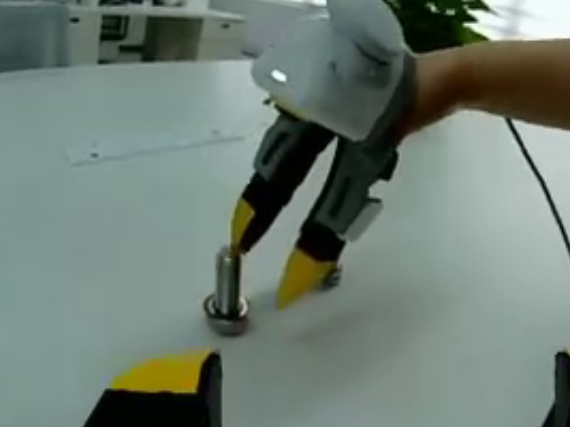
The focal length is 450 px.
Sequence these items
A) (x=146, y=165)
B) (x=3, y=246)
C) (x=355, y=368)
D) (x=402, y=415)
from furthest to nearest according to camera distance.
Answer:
(x=146, y=165) > (x=3, y=246) > (x=355, y=368) > (x=402, y=415)

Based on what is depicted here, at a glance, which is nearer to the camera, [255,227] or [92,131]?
[255,227]

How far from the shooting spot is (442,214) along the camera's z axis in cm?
59.7

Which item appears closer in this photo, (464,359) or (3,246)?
(464,359)

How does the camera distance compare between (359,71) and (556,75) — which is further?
(556,75)

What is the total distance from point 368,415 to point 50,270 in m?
0.288

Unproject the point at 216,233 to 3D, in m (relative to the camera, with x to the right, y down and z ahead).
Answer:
(-0.072, 0.022, 0.473)

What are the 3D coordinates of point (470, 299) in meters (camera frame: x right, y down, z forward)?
(0.180, 0.089, 0.415)

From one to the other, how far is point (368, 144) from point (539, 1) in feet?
8.184

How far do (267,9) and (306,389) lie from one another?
3.882m

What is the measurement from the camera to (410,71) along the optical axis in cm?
25.2

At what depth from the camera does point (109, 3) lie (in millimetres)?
2726

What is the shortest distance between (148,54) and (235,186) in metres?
3.293

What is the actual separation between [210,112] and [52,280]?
0.578 meters

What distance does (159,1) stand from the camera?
310.6 cm

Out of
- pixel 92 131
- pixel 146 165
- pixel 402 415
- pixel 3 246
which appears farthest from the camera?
pixel 92 131

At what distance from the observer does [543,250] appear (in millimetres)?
533

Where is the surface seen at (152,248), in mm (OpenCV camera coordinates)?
(-129, 36, 426)

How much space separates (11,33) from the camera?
114.5 centimetres

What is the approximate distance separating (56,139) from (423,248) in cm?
55.0

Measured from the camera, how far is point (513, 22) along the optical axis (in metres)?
2.179

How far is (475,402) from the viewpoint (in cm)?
29.3

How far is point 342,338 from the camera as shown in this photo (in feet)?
1.153
